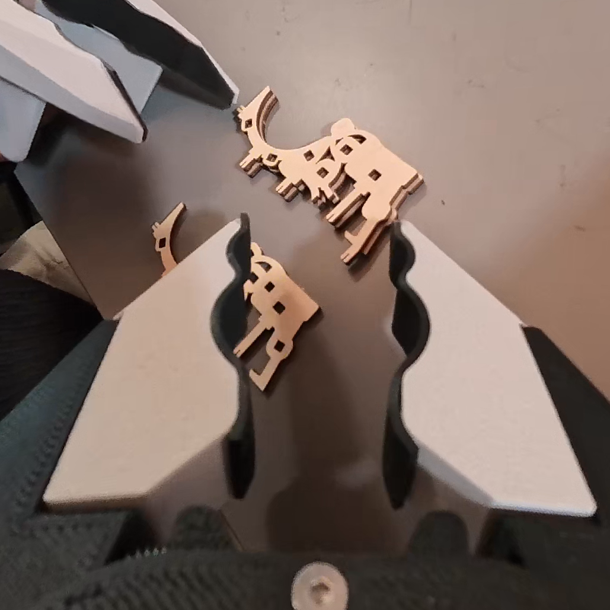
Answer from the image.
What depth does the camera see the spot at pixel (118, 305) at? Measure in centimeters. Depth: 19.8 cm.
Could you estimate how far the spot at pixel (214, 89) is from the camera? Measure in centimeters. Its depth is about 19.1 cm.
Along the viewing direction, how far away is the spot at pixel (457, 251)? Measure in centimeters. Depth: 14.9 cm.
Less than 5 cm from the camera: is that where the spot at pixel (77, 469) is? No.
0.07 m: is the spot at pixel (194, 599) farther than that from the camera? No.
